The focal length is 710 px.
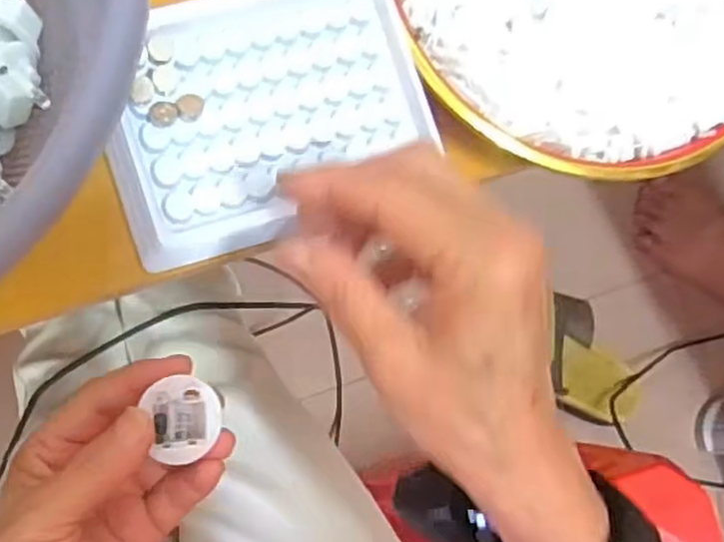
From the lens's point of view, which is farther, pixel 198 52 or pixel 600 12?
pixel 600 12

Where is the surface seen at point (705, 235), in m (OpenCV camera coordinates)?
(0.403, -0.030, 1.039)

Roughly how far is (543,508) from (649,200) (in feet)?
2.91

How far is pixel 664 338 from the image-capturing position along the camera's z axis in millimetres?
1034

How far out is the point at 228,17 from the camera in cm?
31.8

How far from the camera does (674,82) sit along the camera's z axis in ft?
1.35

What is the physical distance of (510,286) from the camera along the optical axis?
0.779 feet

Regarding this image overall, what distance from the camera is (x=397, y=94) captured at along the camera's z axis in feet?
1.12

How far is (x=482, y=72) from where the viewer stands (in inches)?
14.86

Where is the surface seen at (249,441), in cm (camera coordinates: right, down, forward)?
(-7.6, 11.4, 46.2)

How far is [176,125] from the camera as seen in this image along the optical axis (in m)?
0.30

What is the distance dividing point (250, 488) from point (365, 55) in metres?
0.26

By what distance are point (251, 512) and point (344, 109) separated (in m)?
0.25

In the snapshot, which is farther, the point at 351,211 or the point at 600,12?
the point at 600,12

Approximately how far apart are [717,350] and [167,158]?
1051 mm

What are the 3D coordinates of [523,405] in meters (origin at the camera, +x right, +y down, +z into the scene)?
(0.049, 0.045, 0.245)

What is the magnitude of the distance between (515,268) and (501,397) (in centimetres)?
4.1

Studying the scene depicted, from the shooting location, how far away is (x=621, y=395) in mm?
959

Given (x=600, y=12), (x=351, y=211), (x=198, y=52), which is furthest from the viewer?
(x=600, y=12)

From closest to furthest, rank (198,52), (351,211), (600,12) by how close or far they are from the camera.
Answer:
(351,211)
(198,52)
(600,12)

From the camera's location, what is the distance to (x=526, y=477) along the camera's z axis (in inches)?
9.68

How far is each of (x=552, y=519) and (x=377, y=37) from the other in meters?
0.21
